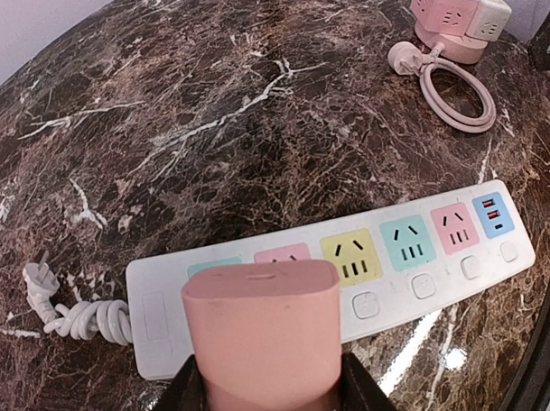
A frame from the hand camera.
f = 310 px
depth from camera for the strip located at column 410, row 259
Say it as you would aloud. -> Nineteen centimetres.
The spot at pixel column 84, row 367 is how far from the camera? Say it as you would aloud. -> Eighteen centimetres.
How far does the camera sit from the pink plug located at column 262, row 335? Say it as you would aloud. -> Seven centimetres.
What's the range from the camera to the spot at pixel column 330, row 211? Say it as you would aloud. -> Twenty-three centimetres.
